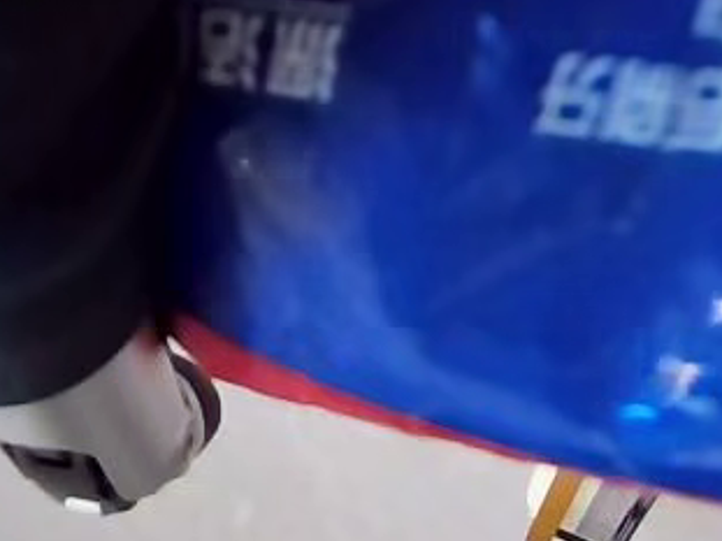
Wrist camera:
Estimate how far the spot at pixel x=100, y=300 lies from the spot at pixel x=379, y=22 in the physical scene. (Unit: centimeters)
4 centimeters
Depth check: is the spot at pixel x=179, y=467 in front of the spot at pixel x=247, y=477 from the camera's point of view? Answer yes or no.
yes
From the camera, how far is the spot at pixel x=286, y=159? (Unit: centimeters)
Close to 7 centimeters.
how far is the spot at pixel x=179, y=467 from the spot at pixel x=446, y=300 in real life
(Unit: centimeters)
The distance is about 5 centimeters.
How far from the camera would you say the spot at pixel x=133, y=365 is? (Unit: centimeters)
The depth is 8 centimeters.
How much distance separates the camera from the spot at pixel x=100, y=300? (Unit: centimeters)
The camera is 7 centimeters from the spot at pixel x=100, y=300.
